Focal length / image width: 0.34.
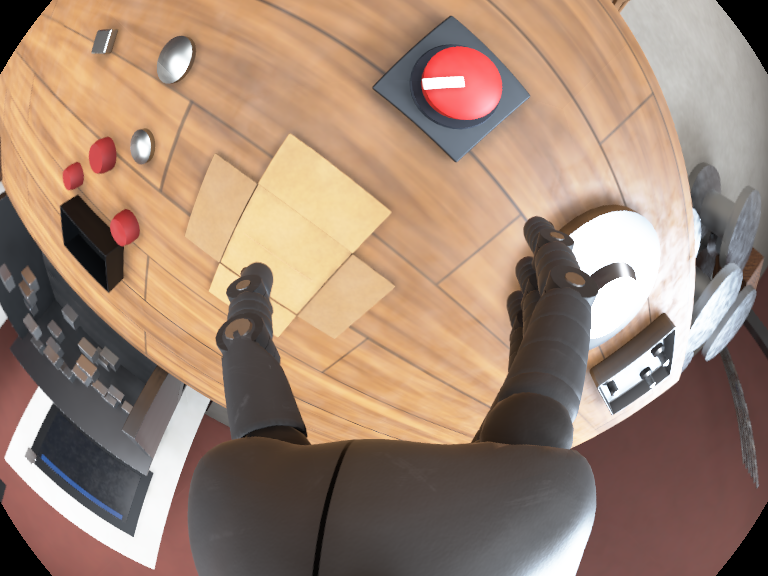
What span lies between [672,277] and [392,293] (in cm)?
47.8

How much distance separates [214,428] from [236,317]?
154.91 inches

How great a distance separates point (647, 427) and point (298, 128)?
460.8 cm

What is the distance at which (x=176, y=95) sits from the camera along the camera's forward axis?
160mm

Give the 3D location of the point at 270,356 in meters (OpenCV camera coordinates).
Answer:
(-0.039, 0.024, 0.083)

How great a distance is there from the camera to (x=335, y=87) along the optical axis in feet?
0.570

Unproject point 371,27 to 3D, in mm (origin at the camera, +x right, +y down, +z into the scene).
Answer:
(-10, -210, 140)

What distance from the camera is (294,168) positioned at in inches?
8.40

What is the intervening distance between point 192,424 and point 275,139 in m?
2.373

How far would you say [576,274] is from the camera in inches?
2.67

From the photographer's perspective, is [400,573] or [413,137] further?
[413,137]

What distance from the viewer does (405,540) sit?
1.9 cm

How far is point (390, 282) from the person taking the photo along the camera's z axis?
0.936ft

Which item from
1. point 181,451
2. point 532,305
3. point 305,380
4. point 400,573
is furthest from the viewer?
point 181,451

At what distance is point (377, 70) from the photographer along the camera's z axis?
6.47 inches

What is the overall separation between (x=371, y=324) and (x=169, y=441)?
225.6 centimetres

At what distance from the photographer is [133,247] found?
273 mm

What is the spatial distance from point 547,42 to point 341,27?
0.584 feet

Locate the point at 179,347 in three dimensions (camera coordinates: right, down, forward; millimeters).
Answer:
(-408, 119, 409)

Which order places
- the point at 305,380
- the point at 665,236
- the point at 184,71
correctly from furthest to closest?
the point at 305,380 > the point at 665,236 > the point at 184,71

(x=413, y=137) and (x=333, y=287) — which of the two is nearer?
(x=413, y=137)

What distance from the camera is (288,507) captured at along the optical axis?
0.024m
